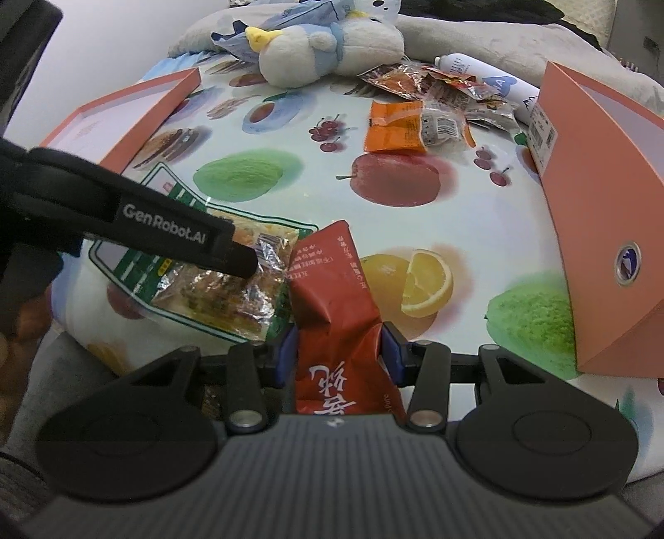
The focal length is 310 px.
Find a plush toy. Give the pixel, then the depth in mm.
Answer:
[324, 46], 344 mm

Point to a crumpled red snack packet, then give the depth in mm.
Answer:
(332, 274), 148 mm

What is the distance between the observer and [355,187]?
26.1 centimetres

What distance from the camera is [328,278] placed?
0.146m

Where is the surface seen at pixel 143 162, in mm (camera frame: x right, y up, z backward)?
(-233, 114, -308)

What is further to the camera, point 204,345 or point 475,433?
point 204,345

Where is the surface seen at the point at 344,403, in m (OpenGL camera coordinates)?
(0.003, -0.060, -0.117)

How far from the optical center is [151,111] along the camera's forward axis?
0.333 meters

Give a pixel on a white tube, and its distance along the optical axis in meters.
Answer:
(477,69), 0.360 meters

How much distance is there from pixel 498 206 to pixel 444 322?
0.133 m

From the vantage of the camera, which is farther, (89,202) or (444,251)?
(444,251)

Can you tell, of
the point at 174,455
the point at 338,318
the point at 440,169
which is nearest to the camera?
the point at 174,455

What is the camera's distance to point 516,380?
7.2cm

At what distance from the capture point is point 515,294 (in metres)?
0.191

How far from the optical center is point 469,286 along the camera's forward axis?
197 mm

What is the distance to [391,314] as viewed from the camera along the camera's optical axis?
18.3 centimetres

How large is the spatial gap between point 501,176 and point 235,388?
0.304 m

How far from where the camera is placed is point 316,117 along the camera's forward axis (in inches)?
13.68

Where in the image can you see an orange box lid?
[137, 120]

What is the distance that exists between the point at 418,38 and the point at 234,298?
55.1cm

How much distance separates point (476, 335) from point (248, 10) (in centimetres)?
89.2
